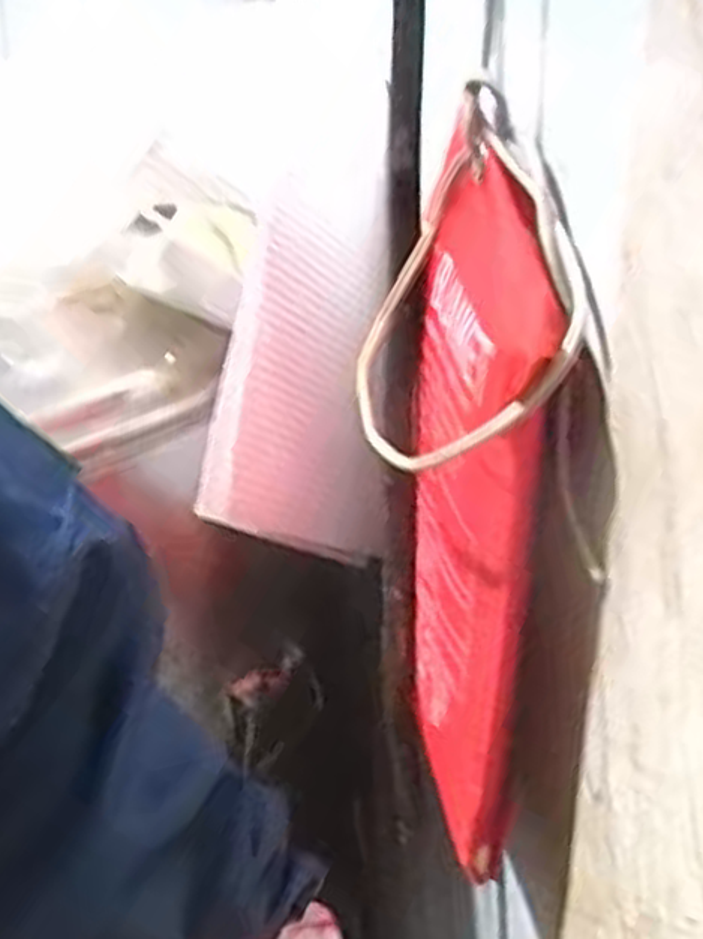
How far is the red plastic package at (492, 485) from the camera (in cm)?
49.2
